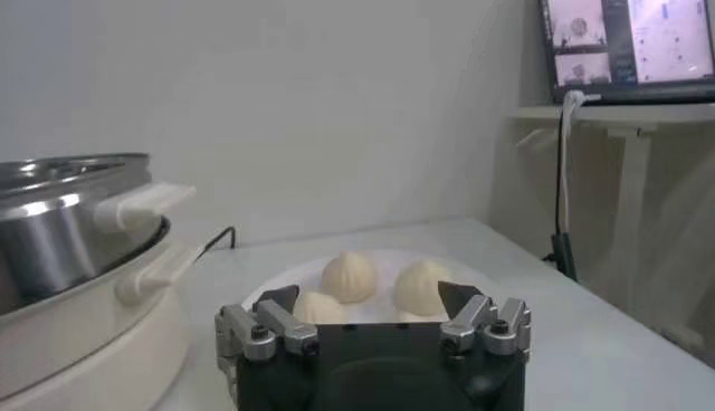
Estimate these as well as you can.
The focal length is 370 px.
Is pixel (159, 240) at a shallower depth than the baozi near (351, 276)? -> yes
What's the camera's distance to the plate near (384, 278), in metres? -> 0.545 m, roughly.
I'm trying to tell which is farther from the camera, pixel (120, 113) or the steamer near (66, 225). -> The more distant is pixel (120, 113).
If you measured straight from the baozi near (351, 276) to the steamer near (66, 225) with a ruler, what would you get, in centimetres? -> It's about 31.4 cm.
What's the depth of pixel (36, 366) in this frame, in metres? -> Approximately 0.249 m.
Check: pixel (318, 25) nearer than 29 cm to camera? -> no
